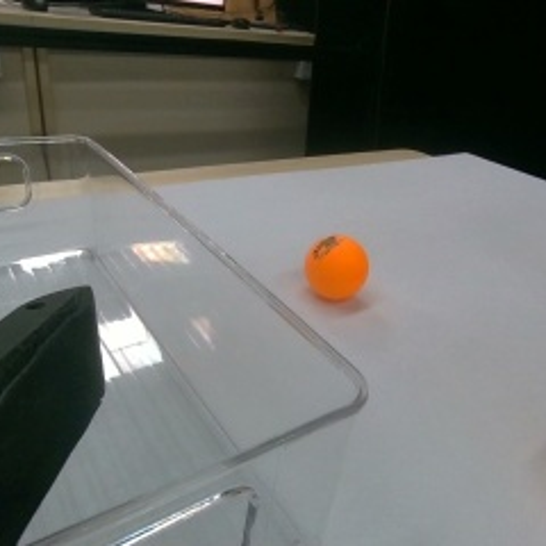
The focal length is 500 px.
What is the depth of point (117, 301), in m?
0.282
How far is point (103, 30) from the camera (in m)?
1.318
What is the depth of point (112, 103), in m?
1.486
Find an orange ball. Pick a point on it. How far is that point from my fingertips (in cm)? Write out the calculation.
Where the fingertips would meet: pixel (324, 305), depth ≈ 11.4 cm
Orange ball: pixel (337, 260), depth ≈ 29.3 cm
Forward = object depth - fingertip depth = 29.3 - 11.4 = 17.9 cm
Right of the fingertips ≈ 2.3 cm
Down from the fingertips ≈ -1.5 cm
Total distance = √(forward² + right² + down²) = √(17.9² + 2.3² + (-1.5)²) = 18.1 cm
